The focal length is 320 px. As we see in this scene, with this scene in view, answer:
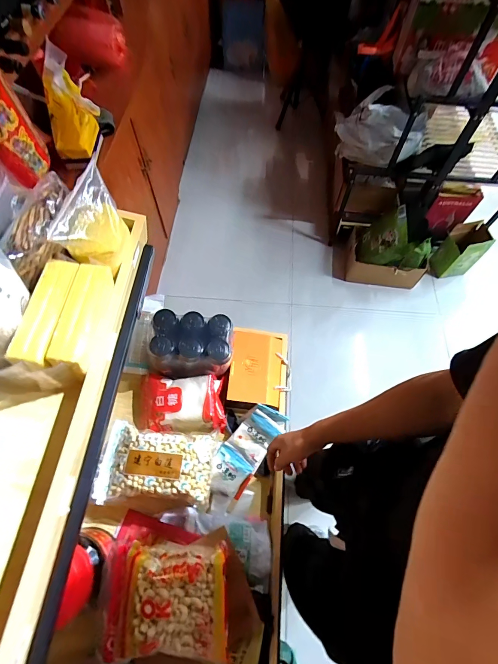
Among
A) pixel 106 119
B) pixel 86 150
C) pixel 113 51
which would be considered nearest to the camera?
pixel 86 150

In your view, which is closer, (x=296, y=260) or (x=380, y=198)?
(x=380, y=198)

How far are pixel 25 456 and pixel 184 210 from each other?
1560mm

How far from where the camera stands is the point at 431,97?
1.053m

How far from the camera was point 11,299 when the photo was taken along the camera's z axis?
386 mm

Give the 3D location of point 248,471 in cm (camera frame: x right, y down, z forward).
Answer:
(-0.1, 32.9, 76.6)

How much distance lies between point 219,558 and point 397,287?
1.441m

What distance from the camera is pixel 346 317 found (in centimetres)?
157.3

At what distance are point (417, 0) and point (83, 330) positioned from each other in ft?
4.242

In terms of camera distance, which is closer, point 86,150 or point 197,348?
point 197,348

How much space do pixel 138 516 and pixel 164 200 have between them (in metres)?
1.320

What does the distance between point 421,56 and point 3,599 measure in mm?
1562

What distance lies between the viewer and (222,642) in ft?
1.604

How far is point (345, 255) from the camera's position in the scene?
5.263ft

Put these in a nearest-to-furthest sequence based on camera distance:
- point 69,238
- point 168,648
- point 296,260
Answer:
point 69,238 → point 168,648 → point 296,260

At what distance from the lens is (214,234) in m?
1.809

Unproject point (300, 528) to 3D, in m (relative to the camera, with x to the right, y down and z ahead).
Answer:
(0.181, 0.695, 1.146)

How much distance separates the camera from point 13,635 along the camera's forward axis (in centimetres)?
32.6

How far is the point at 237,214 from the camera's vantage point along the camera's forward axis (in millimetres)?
1711

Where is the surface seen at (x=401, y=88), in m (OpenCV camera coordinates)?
(0.533, -0.850, 1.132)

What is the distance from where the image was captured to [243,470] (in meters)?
0.766

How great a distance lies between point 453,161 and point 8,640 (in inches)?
68.34
